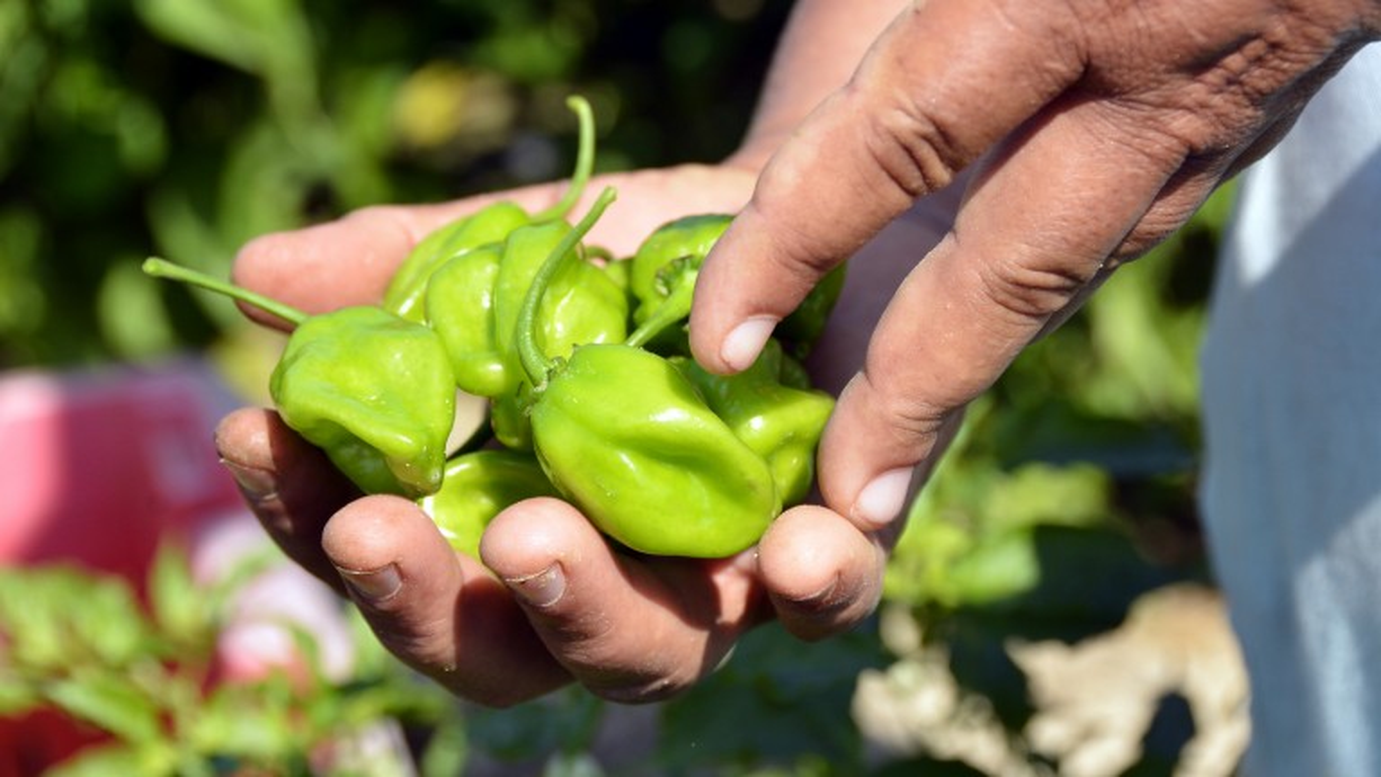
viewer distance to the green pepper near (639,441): 0.375m
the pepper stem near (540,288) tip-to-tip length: 0.030m
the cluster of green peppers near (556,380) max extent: 0.106m
